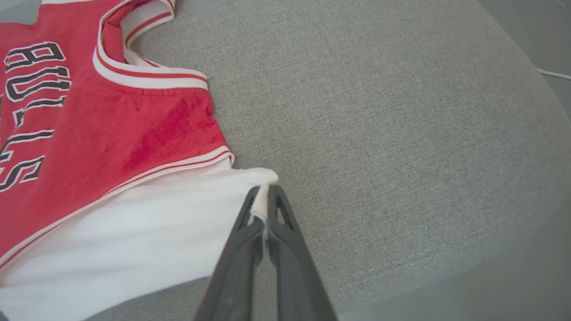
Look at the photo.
The camera sees point (164, 73) at a depth of 20.3 centimetres.
Relative to the camera, point (408, 81) sits at a depth of 21.8 centimetres.
Point (260, 129) sits 20.6 centimetres from the camera.
Point (150, 116) has a depth from the camera of 19.1 centimetres.
As the crow flies, point (260, 129) to point (343, 37) is 11.8 centimetres.
